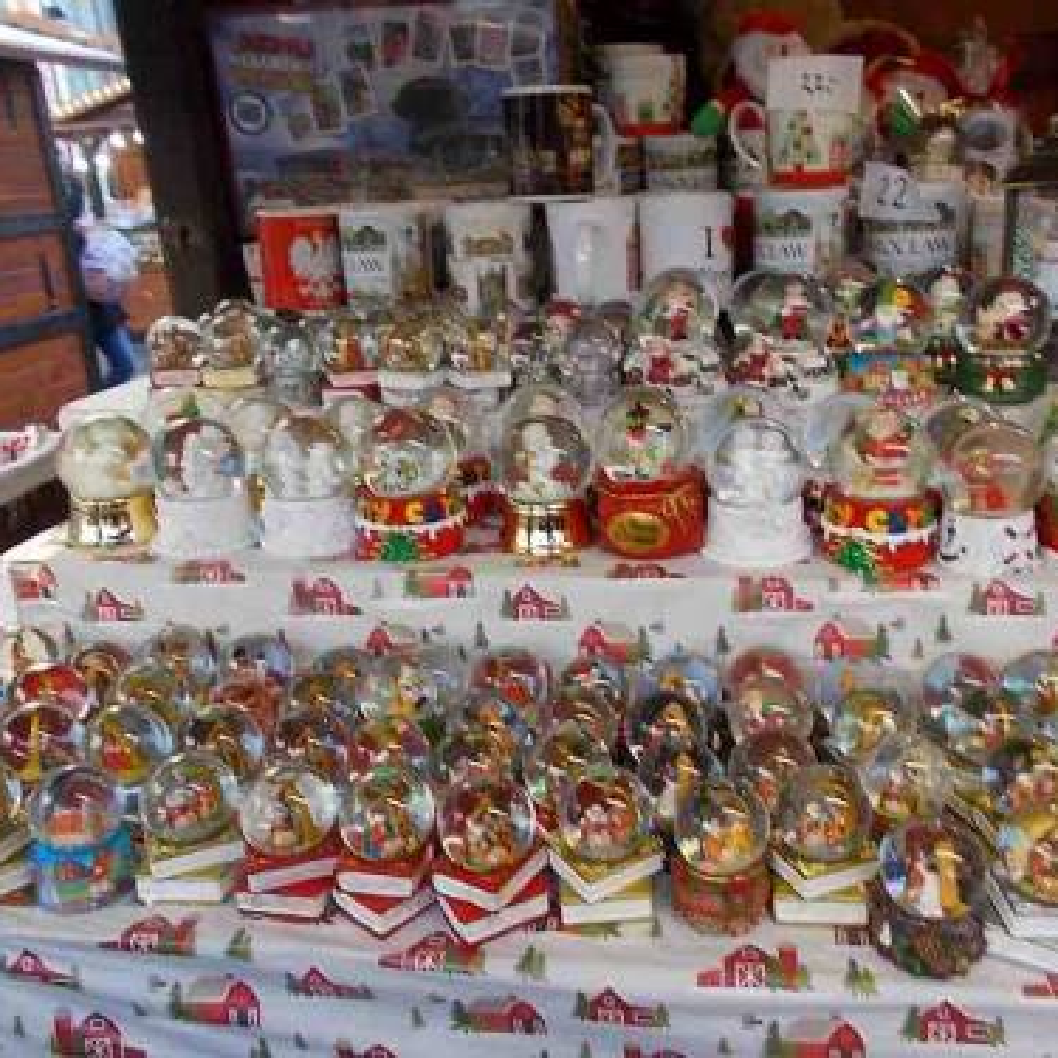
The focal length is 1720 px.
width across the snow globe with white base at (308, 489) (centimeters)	5.3
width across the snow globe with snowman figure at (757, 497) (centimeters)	5.4
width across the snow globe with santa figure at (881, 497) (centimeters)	6.4
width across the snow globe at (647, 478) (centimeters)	6.4
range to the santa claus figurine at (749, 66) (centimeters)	145.9
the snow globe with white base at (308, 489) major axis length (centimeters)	8.9
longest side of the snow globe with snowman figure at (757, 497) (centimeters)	8.8
